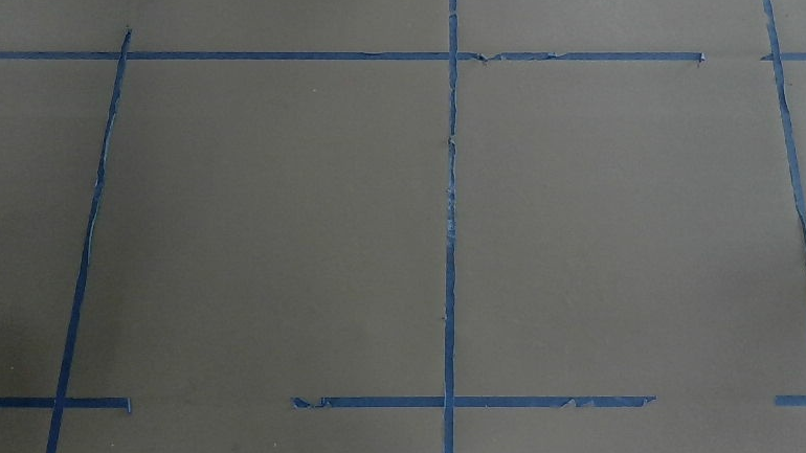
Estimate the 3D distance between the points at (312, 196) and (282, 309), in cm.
12.8
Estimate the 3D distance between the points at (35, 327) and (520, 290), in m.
0.521
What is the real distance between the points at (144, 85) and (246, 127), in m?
0.140
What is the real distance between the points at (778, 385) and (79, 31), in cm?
90.3
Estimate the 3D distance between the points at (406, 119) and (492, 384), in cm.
31.3
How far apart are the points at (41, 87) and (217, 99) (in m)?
0.216
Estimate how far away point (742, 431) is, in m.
0.747
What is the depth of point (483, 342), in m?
0.779
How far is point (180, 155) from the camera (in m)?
0.850
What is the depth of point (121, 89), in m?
0.875
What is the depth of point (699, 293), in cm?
79.7
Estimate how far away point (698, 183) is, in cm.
84.6
